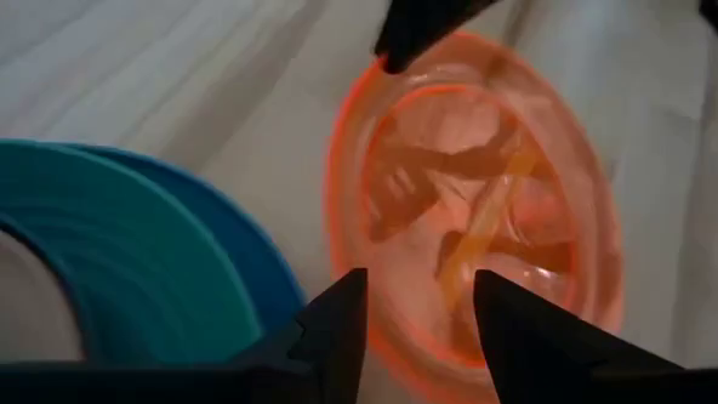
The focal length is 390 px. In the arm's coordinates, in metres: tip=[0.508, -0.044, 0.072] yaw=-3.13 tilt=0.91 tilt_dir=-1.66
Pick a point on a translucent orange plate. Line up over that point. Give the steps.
Translucent orange plate: pixel (467, 187)
Spot straight below the gripper: (395, 354)
Error right in the picture ≈ 0.029 m
Error up in the picture ≈ 0.066 m
Picture right, in the arm's axes = (cos(yaw), sin(yaw)) = (cos(-3.13), sin(-3.13)) = (-1.000, -0.012)
Picture up, in the arm's axes = (-sin(yaw), cos(yaw)) = (0.012, -1.000)
Move = error right × picture right + error up × picture up = 0.029 × (-1.000, -0.012) + 0.066 × (0.012, -1.000) = (-0.028, -0.066) m
Goal = tip + move = (0.508, -0.044) + (-0.028, -0.066) = (0.480, -0.110) m
Length of the move = √((-0.028)² + (-0.066)²) = 0.072 m
Lined up before moving (within 0.02 m)? 0.072 ≥ 0.02, so no
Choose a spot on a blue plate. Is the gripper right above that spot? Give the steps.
Blue plate: pixel (255, 255)
Spot straight below the gripper: (395, 354)
Error right in the picture ≈ -0.061 m
Error up in the picture ≈ 0.033 m
Picture right, in the arm's axes = (cos(yaw), sin(yaw)) = (cos(-3.13), sin(-3.13)) = (-1.000, -0.012)
Picture up, in the arm's axes = (-sin(yaw), cos(yaw)) = (0.012, -1.000)
Move = error right × picture right + error up × picture up = -0.061 × (-1.000, -0.012) + 0.033 × (0.012, -1.000) = (0.061, -0.032) m
Goal = tip + move = (0.508, -0.044) + (0.061, -0.032) = (0.569, -0.076) m
Length of the move = √(0.061² + (-0.032)²) = 0.069 m
Lined up (within 0.02 m)? 0.069 ≥ 0.02, so no
